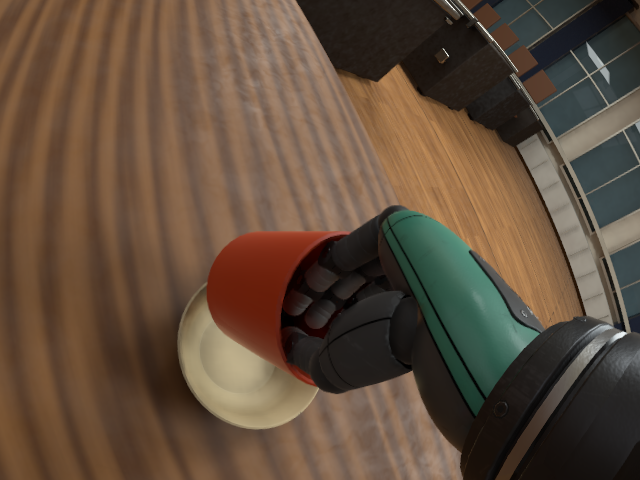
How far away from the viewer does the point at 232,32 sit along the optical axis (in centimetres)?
50.0

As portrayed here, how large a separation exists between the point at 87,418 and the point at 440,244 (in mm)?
285

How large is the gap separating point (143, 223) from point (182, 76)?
9.22 inches

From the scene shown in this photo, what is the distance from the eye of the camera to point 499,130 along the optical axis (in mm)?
4691

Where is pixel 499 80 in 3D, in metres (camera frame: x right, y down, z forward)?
(2.035, -1.808, 3.064)

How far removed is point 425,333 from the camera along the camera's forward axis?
8.5cm

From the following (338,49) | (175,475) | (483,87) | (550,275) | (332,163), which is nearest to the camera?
(175,475)

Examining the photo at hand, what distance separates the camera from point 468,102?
3402 millimetres

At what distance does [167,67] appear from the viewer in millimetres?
383

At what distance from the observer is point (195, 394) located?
0.217m

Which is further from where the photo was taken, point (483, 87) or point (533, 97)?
point (533, 97)

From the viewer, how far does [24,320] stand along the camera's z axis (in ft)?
0.626

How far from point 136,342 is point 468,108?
15.278ft

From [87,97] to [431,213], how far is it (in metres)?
2.119

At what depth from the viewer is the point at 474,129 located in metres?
3.917

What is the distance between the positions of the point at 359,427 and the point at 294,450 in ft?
0.301

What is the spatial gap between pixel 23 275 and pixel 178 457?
0.680 feet

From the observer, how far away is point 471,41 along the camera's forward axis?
249.8 cm

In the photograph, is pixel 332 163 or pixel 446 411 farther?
pixel 332 163

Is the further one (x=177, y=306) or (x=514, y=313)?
(x=177, y=306)

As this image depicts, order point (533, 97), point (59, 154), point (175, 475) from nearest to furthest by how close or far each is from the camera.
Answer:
point (175, 475)
point (59, 154)
point (533, 97)

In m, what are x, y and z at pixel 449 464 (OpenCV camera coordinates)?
(0.201, 0.348, 0.403)

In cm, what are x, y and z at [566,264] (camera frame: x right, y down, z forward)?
(452.1, 44.9, 488.4)
